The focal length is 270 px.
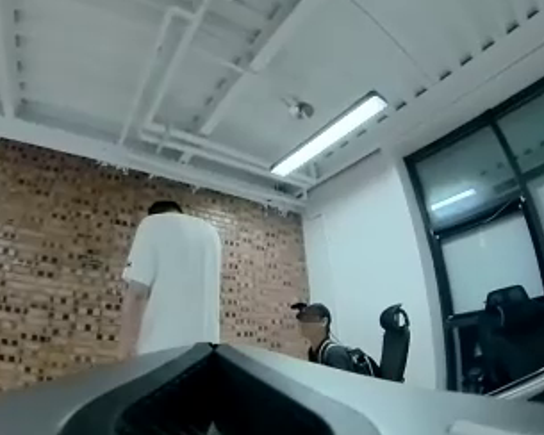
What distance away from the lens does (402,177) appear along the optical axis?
2.620 meters

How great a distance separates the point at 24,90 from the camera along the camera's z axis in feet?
5.220

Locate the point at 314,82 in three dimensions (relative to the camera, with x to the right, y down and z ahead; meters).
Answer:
(0.385, -1.108, 2.138)

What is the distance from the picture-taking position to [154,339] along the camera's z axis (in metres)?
0.899

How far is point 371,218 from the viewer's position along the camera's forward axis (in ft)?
8.961

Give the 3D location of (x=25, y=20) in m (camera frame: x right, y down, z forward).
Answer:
(-1.608, -1.416, 1.104)

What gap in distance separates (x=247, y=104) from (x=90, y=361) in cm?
245.2

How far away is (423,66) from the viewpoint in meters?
2.034

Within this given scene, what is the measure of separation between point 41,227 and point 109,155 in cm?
89.0

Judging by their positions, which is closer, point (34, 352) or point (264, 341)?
point (34, 352)

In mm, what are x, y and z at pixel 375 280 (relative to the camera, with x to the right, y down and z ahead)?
(1002, 598, 2563)

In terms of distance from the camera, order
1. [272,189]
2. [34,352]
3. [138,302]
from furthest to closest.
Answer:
[272,189]
[34,352]
[138,302]

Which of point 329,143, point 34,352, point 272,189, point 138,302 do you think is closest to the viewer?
point 138,302

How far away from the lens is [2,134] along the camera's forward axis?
1.505 meters

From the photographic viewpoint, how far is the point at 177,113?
2.255 m

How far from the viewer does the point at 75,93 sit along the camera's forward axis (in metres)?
1.804

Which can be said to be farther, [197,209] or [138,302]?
[197,209]

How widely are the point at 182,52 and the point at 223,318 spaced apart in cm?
216.3

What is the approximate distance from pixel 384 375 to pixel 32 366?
2.300m

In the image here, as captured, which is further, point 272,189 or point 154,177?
point 272,189

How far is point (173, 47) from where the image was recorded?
1636mm

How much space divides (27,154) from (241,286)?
7.639 feet

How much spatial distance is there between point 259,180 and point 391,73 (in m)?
1.787
